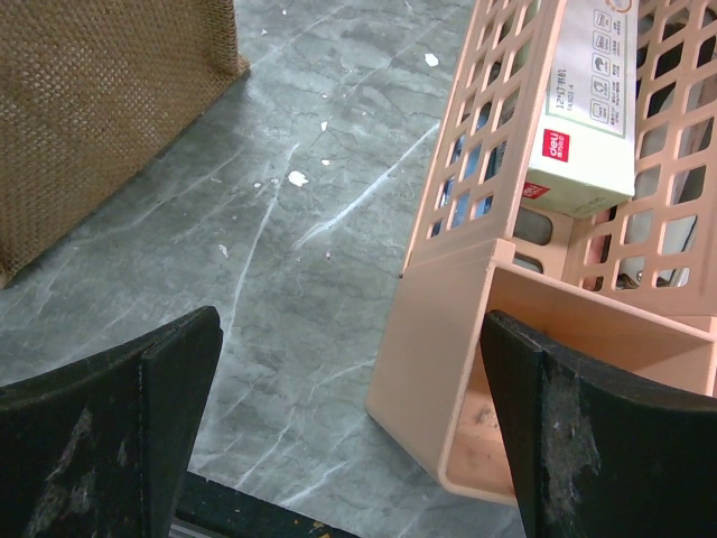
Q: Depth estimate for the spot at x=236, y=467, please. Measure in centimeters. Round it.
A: 18 centimeters
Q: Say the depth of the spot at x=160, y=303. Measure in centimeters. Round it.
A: 18 centimeters
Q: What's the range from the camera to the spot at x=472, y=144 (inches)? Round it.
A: 7 inches
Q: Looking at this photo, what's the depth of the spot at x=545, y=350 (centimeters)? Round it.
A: 10 centimeters
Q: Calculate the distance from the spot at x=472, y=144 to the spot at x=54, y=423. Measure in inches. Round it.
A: 6 inches
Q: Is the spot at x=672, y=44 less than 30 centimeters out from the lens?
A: Yes
